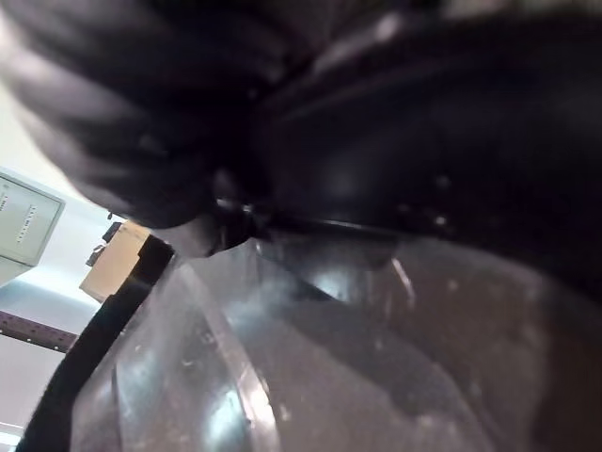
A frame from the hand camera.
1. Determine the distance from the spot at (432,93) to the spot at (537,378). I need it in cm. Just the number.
6.1
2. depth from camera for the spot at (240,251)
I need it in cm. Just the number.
10.8
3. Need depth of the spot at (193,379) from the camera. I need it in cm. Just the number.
8.7
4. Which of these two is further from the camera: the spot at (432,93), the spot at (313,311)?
spot at (313,311)
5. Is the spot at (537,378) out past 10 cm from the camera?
no
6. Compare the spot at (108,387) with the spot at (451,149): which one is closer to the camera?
spot at (451,149)
